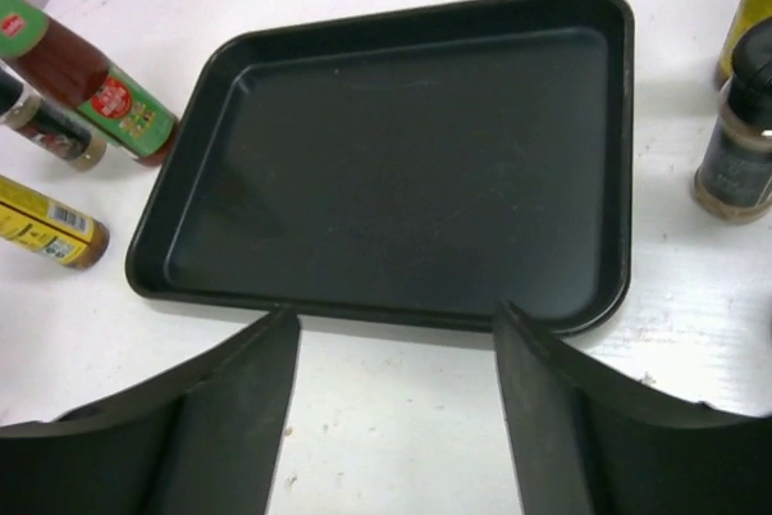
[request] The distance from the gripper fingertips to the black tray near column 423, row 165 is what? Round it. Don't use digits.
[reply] Twenty-one centimetres.
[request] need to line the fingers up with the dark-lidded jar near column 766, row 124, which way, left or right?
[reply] Right.
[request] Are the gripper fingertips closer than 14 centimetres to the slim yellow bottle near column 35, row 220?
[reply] No.
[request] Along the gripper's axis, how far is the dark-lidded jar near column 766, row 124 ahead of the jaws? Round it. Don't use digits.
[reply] Eight centimetres.
